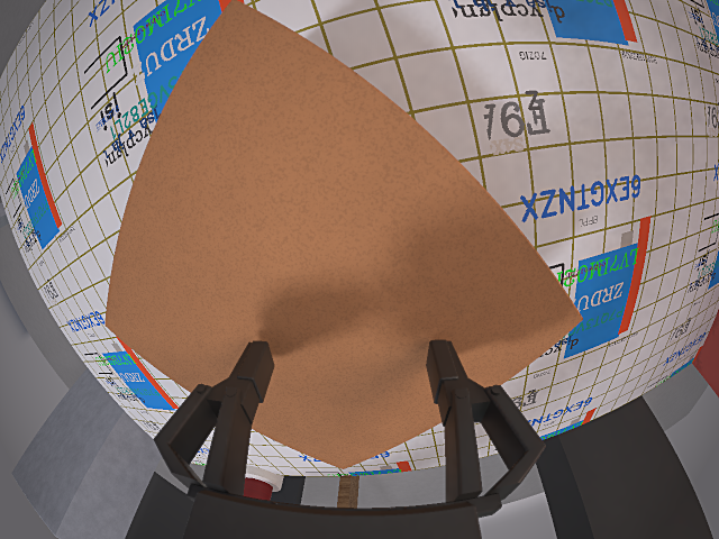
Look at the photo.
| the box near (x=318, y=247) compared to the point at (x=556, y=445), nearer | box near (x=318, y=247) |
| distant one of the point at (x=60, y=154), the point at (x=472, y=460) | point at (x=60, y=154) |
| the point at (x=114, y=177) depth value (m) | 0.194 |
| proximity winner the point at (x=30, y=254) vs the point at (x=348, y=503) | point at (x=30, y=254) |
